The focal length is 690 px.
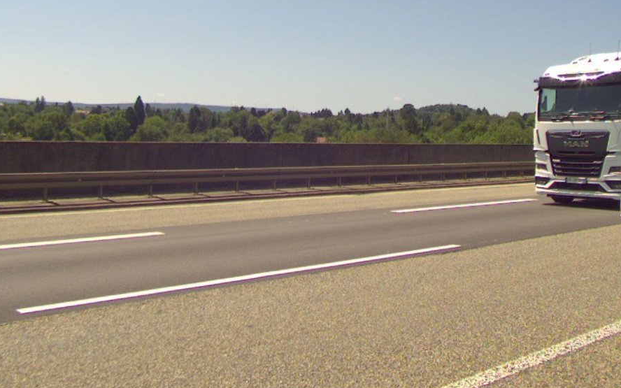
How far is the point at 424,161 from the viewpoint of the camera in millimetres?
25623

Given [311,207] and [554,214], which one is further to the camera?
[311,207]

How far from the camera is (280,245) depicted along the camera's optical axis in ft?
33.2

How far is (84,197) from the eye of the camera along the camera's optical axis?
632 inches

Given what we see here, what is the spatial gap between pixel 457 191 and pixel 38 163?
12.5 meters

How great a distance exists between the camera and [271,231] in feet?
38.6

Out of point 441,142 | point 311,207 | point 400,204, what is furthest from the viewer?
point 441,142

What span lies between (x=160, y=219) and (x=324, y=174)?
797cm

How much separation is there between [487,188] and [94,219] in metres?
14.3

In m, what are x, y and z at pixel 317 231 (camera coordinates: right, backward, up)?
(0.10, -11.66, -0.59)

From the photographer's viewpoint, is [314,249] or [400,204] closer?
[314,249]

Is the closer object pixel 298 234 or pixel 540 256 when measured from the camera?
pixel 540 256

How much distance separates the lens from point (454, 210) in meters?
15.6

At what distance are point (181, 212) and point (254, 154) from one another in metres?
5.71

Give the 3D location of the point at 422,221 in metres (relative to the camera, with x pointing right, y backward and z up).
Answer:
(2.08, -13.18, -0.48)

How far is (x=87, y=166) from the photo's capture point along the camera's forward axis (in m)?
16.6

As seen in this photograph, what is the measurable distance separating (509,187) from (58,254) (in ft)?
59.3

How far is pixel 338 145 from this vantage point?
22494 mm

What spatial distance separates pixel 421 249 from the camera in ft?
33.7

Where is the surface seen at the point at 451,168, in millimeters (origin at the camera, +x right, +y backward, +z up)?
(4951, -24780, 892)

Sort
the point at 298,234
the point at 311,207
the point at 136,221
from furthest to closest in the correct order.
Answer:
the point at 311,207, the point at 136,221, the point at 298,234

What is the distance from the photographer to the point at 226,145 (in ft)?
63.8

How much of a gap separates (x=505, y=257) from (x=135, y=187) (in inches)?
428
